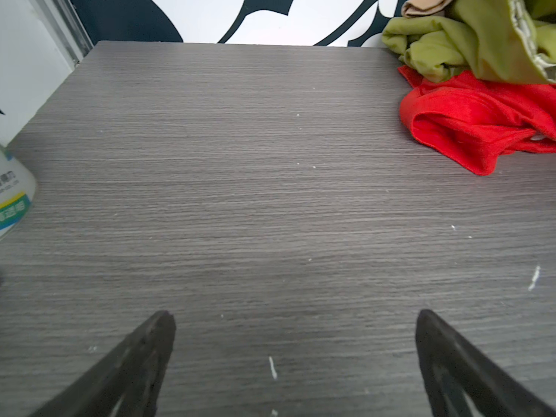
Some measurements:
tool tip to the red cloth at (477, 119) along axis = 169 mm
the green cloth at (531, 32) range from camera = 198 mm
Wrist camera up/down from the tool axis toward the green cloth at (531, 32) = up
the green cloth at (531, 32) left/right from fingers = right 194 mm
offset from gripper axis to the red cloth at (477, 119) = right 176 mm, up 34 mm
